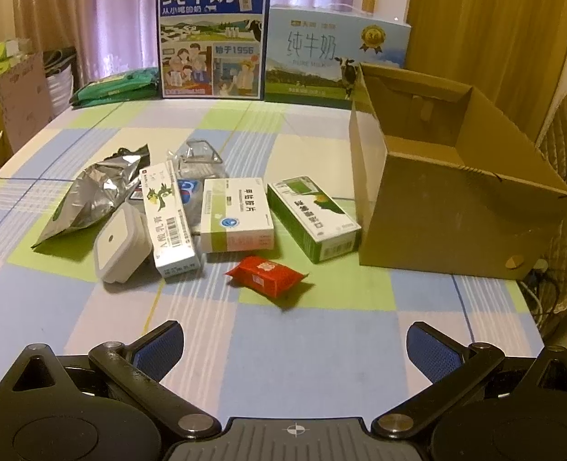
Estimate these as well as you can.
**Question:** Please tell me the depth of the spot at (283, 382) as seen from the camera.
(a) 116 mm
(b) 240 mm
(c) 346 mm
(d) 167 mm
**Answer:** (b) 240 mm

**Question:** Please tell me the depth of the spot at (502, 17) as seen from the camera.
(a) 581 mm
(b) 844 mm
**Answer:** (a) 581 mm

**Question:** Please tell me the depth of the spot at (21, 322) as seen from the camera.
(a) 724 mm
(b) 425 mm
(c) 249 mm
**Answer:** (c) 249 mm

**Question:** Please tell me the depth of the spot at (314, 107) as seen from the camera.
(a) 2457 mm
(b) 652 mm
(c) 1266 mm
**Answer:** (b) 652 mm

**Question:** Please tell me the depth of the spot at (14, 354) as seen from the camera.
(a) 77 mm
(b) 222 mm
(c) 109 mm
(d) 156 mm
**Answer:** (b) 222 mm

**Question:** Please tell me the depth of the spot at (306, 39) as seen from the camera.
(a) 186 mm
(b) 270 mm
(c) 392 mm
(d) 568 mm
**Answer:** (d) 568 mm

